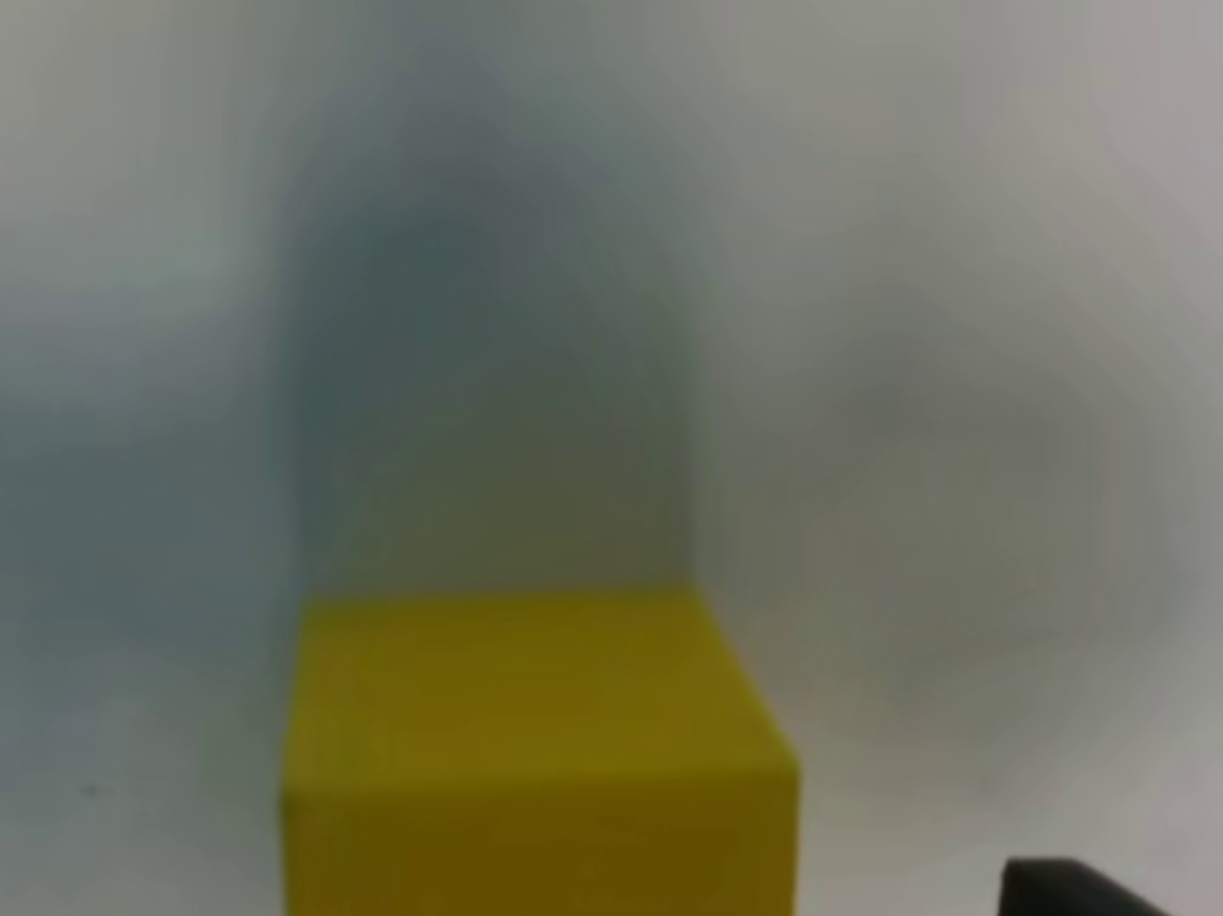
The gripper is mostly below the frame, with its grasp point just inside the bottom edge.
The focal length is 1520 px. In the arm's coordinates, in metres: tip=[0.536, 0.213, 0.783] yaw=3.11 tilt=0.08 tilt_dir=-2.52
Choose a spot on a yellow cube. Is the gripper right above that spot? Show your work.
Yellow cube: pixel (542, 861)
Where the gripper would land: (473, 912)
Error right in the image ≈ 0.005 m
Error up in the image ≈ 0.008 m
Image right, in the arm's axes = (cos(yaw), sin(yaw)) = (cos(3.11), sin(3.11)) = (-1.000, 0.032)
Image up, in the arm's axes = (-sin(yaw), cos(yaw)) = (-0.032, -1.000)
Move = error right * image right + error up * image up = 0.005 * (-1.000, 0.032) + 0.008 * (-0.032, -1.000) = (-0.005, -0.008) m
Goal = tip + move = (0.536, 0.213) + (-0.005, -0.008) = (0.531, 0.205) m
Length of the move = sqrt((-0.005)^2 + (-0.008)^2) = 0.009 m
Lined up (within 0.02 m)? 0.009 < 0.02, so yes
